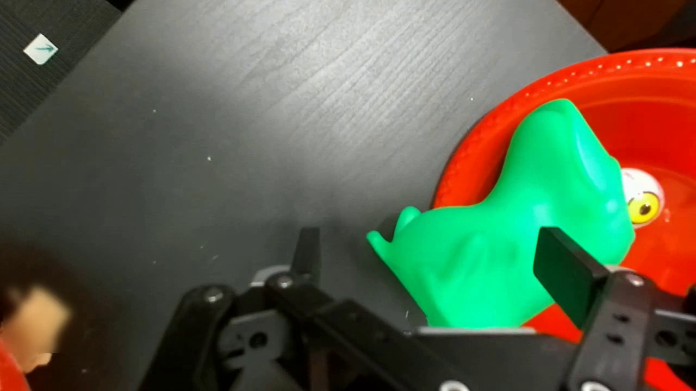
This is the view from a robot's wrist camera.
Does the gap between the lens and the spot at x=68, y=265 exceed 0.52 m? Write 1 for yes and 0 for no. Answer: 0
How far is the red bowl at pixel x=652, y=125 from the spot at x=109, y=372? Answer: 0.324 m
What margin of depth does the spot at x=66, y=26 have over the green toy at pixel x=505, y=238? Answer: 0.678 m
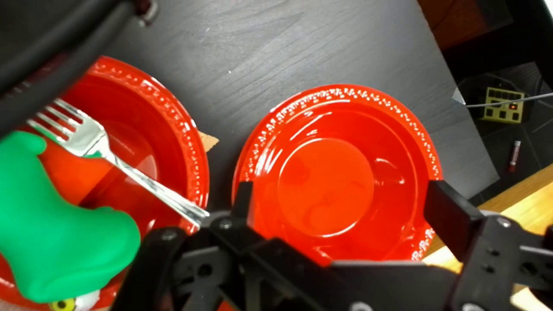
Does the gap between the lens and the spot at x=143, y=218 exceed 0.5 m? Write 1 for yes and 0 for no. Answer: 0
How far is the green plush toy at pixel x=69, y=233 from the fork at pixel x=131, y=171? Answer: 0.047 m
What margin of depth does the spot at x=511, y=17 have over the fork at pixel x=131, y=171? Answer: 0.334 m
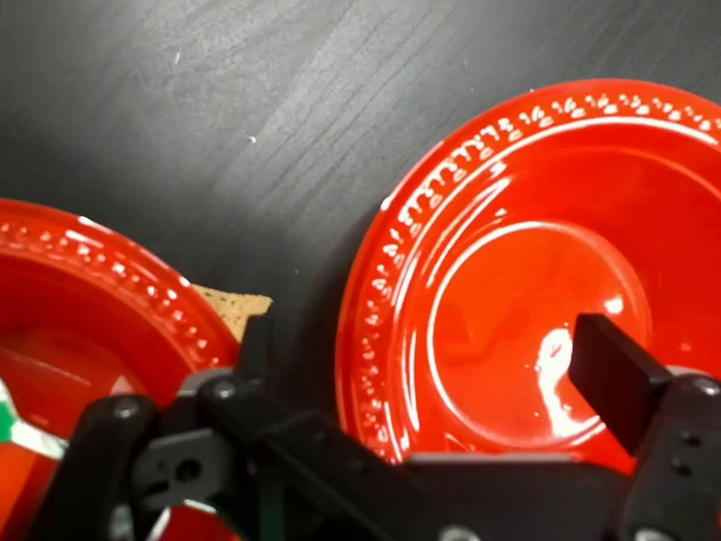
Does the gap between the lens and the spot at x=673, y=334 exceed 0.6 m? Write 1 for yes and 0 for no. Answer: 0
How far is the spot at x=378, y=51 from the spot at x=388, y=126? Answer: 0.028 m
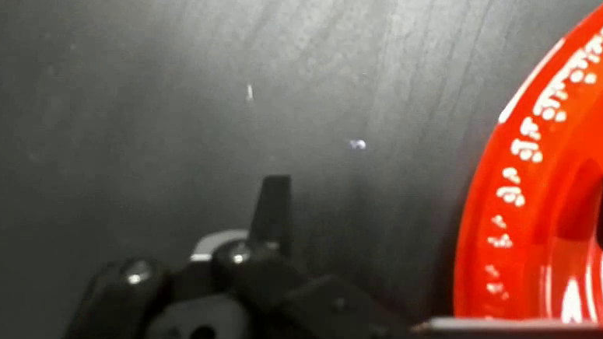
Does the gap between the lens and the black desk at pixel x=184, y=68 exceed 0.08 m? Write 1 for yes and 0 for no. Answer: 1
How far is the black desk at pixel x=184, y=68 from the spot at x=88, y=183? Answer: 0.049 m
